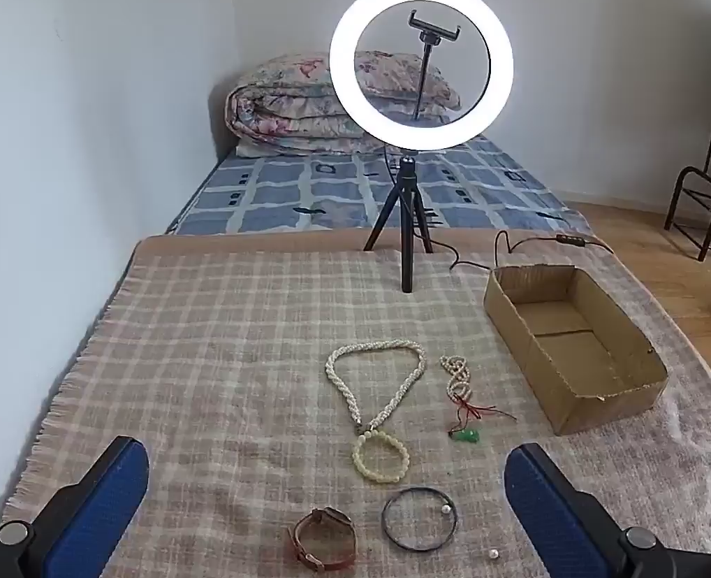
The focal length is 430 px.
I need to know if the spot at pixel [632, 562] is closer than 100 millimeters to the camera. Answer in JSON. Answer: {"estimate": true}
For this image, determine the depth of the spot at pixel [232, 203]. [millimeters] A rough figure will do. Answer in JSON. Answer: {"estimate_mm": 1018}
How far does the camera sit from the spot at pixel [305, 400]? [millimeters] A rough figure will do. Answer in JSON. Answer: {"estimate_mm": 474}
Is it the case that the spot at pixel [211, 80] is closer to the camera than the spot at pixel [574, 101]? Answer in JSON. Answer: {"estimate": true}
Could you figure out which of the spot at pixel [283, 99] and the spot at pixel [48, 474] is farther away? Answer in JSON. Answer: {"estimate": "spot at pixel [283, 99]"}
